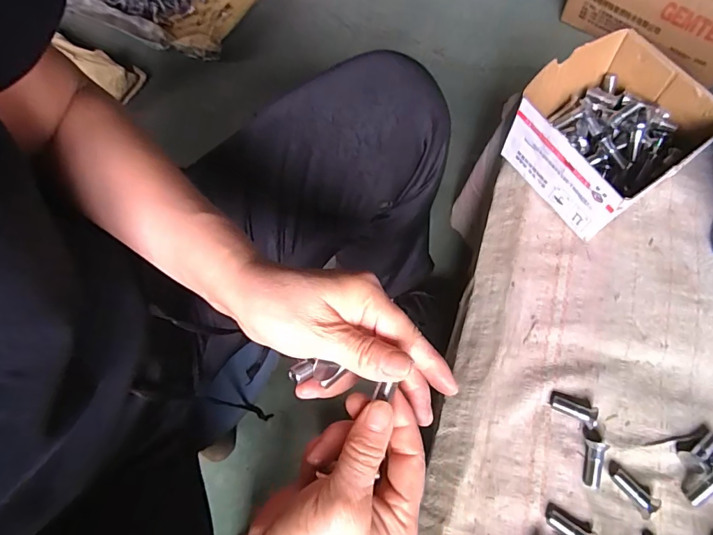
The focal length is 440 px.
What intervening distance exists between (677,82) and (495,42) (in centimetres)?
64.4

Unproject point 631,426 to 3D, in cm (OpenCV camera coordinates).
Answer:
(23.1, 13.4, 34.9)

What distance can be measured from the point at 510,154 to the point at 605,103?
11.0 cm

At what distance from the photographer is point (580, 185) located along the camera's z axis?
369 millimetres

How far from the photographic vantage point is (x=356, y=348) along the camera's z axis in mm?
237

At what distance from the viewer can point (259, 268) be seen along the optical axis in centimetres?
25.0

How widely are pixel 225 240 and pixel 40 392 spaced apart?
4.31 inches

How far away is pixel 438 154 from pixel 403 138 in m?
0.05

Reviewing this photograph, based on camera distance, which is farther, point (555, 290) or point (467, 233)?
point (467, 233)

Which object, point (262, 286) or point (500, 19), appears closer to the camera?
point (262, 286)

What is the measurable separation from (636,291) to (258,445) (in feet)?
1.79

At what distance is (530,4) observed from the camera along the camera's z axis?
988 mm

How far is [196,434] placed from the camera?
464 millimetres

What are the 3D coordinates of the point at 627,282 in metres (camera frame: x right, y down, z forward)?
(0.254, 0.014, 0.392)

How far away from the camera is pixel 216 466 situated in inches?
25.85

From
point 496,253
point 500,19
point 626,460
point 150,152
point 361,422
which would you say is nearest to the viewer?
point 361,422

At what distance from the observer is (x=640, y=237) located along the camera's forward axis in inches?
16.07

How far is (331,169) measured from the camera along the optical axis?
0.38 metres

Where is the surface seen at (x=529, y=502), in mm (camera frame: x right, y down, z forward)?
(136, 184, 334)

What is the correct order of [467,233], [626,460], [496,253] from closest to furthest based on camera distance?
[626,460] < [496,253] < [467,233]

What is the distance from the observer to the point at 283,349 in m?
0.25

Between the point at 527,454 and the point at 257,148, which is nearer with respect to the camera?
the point at 527,454

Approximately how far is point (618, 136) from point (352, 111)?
0.882ft
